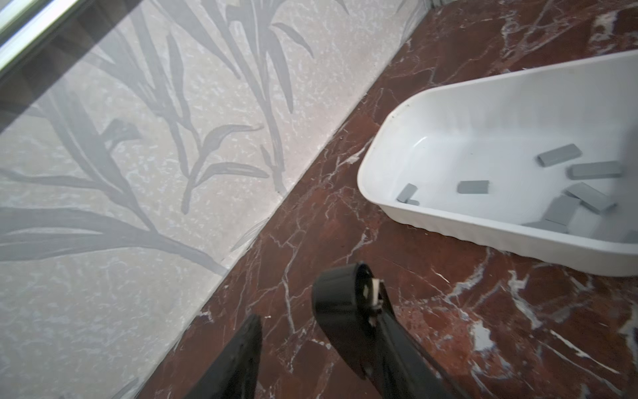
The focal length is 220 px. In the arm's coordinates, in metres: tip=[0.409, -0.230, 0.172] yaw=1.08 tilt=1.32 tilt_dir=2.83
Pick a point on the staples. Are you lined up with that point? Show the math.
Staples: pixel (559, 157)
Where the gripper would land if lowered vertically: (426, 383)
Offset right in the picture: about 0.180 m
Offset up in the picture: about 0.143 m
Picture right, in the arm's axes = (cos(yaw), sin(yaw)) = (cos(1.08), sin(1.08)) = (0.471, 0.882)
Picture up, in the arm's axes = (-sin(yaw), cos(yaw)) = (-0.882, 0.471)
Move = offset right * picture right + offset up * picture up = 0.180 * (0.471, 0.882) + 0.143 * (-0.882, 0.471) = (-0.041, 0.226) m
Goal = tip + move = (0.409, -0.230) + (-0.041, 0.226) = (0.368, -0.004) m
Length of the move = sqrt((-0.041)^2 + 0.226^2) = 0.230 m
Lined up (within 0.02 m)? 0.230 >= 0.02, so no
